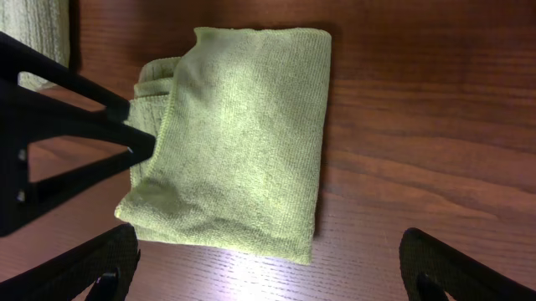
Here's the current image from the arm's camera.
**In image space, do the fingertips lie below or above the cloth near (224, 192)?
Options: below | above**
below

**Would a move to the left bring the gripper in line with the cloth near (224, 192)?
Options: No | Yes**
Yes

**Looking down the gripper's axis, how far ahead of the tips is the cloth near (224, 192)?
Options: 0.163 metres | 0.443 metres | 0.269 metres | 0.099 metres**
0.099 metres

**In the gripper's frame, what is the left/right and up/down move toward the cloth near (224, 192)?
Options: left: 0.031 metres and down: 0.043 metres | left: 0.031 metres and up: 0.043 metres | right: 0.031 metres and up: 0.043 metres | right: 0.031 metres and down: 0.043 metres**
left: 0.031 metres and down: 0.043 metres

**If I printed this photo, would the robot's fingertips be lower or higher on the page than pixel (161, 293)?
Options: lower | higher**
higher

